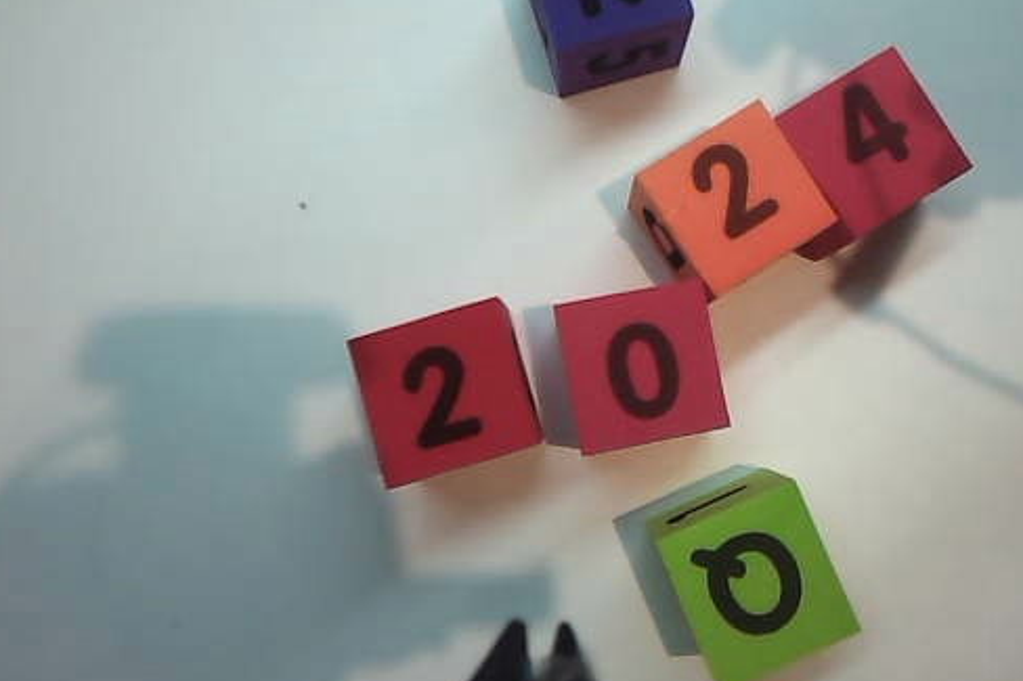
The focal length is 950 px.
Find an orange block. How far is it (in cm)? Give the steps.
Location: (730, 202)
Edges: (689, 143), (766, 265)
Span in pixels = sqrt((766 - 689)^2 + (265 - 143)^2) = 144 px
True span ≈ 4.9 cm
Depth = focal length * true span / span in pixels = 950 * 4.9 / 144 = 32.3 cm
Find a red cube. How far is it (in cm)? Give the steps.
Location: (447, 392)
Edges: (367, 414), (522, 369)
Span in pixels = sqrt((522 - 367)^2 + (414 - 369)^2) = 161 px
True span ≈ 5.1 cm
Depth = focal length * true span / span in pixels = 950 * 5.1 / 161 = 30.1 cm
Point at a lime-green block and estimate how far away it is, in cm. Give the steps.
Location: (749, 568)
Edges: (681, 608), (821, 545)
Span in pixels = sqrt((821 - 681)^2 + (608 - 545)^2) = 154 px
True span ≈ 4.9 cm
Depth = focal length * true span / span in pixels = 950 * 4.9 / 154 = 30.2 cm
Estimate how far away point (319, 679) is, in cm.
33.9
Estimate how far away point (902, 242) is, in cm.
37.4
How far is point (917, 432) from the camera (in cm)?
36.4
